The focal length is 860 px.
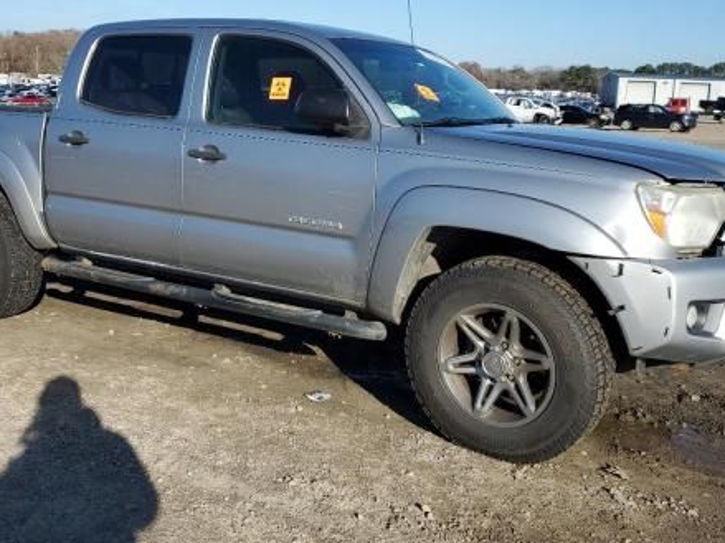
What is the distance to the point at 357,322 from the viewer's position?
165 inches

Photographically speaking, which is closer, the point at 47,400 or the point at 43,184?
the point at 47,400

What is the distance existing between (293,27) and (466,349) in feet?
6.42

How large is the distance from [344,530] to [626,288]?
149 centimetres

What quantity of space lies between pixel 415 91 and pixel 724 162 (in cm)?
156

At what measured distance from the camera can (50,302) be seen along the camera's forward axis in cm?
626

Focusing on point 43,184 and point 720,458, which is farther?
point 43,184

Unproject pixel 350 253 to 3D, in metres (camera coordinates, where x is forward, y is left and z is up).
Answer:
(4.16, 0.06, 0.09)

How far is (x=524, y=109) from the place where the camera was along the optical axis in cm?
4902

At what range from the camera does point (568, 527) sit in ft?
11.1

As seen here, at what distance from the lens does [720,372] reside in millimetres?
5270

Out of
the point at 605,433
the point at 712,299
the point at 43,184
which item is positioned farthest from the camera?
the point at 43,184

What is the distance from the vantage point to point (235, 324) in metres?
5.81

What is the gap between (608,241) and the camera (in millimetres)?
3553

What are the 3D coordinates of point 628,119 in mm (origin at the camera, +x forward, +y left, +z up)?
(49383, -15265, 8737)

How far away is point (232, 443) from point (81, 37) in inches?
115

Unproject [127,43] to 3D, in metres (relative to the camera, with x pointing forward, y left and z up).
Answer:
(5.14, 1.43, 1.39)

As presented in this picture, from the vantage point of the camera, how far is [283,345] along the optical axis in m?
5.44

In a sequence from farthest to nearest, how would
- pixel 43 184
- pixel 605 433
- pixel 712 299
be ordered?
1. pixel 43 184
2. pixel 605 433
3. pixel 712 299

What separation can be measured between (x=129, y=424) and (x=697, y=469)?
2.64 meters

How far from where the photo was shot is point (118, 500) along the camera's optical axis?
11.2 feet

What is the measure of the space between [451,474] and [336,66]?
2.06 m

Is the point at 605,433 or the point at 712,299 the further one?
the point at 605,433
